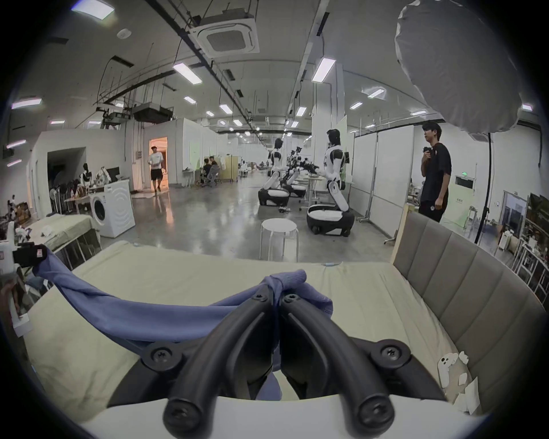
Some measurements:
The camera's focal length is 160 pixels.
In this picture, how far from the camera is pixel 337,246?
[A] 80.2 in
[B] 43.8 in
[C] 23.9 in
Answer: A
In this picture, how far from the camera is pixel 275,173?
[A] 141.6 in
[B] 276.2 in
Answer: A
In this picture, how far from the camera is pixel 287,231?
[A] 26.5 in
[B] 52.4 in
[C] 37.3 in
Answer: B
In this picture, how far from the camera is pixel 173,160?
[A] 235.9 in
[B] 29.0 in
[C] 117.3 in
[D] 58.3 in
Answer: A
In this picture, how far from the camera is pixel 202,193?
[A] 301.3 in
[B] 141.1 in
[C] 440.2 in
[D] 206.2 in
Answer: D
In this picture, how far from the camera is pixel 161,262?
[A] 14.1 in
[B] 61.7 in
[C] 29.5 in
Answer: C
